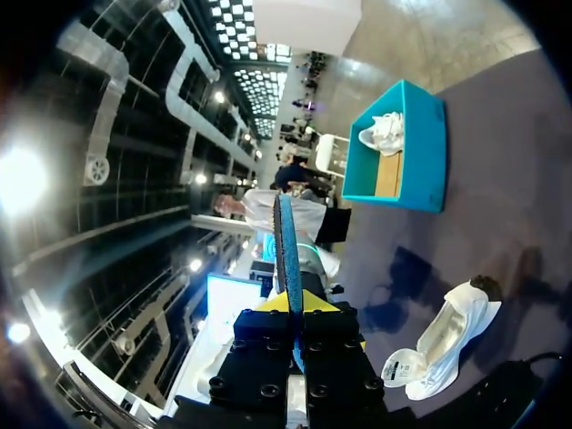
**From where this photo was taken, how far away is the spot at (298, 134) in metres? Reply in plain English.**
6.47 m, roughly.

**Is the camera closer to the spot at (240, 242) than to the spot at (178, 310)? Write 1 for yes and 0 for no.**
0

**Report the depth value at the spot at (194, 236). Use metres. Reply in plain English.**
5.94 m, roughly.

**Depth reading at the spot at (188, 236) in metres? Reply in plain English.**
Depth: 5.63 m.

**Which of these two is further from the camera: the spot at (275, 146), the spot at (435, 329)? Reply in plain English.**
the spot at (275, 146)

